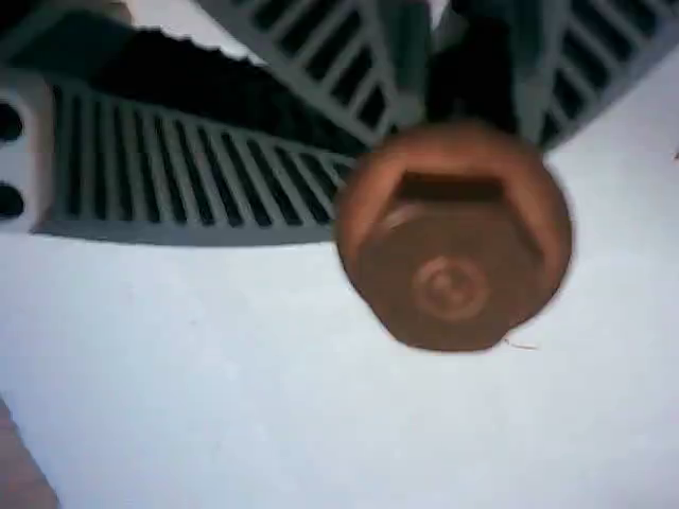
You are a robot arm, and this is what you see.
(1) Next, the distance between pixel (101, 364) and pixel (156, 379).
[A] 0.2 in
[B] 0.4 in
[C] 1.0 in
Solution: C
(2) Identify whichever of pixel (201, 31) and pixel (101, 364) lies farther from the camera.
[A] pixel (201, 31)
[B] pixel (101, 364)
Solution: A
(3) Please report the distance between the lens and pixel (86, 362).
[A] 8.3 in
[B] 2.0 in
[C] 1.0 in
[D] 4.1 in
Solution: A
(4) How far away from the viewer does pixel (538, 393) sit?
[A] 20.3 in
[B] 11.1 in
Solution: B
